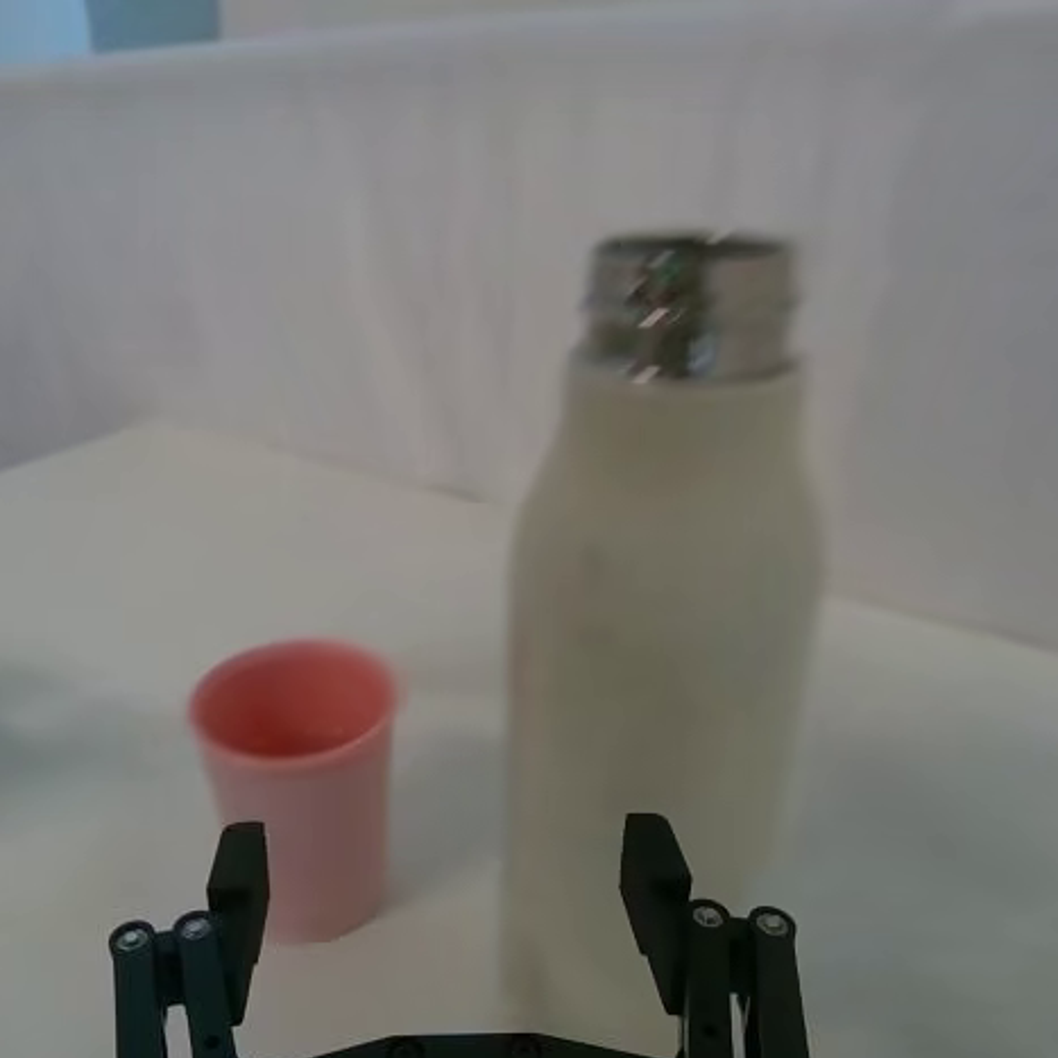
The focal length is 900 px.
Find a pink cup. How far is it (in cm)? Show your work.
Position in the image: (291, 714)
Opposite edges: (276, 644), (359, 922)
Span in the image = √((359 - 276)² + (922 - 644)²) = 290 px
Physical span ≈ 9.8 cm
Depth = focal length · physical span / span in the image = 900 · 9.8 / 290 = 30.4 cm
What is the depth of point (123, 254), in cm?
74.6
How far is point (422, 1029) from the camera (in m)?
0.269
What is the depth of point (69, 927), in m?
0.307
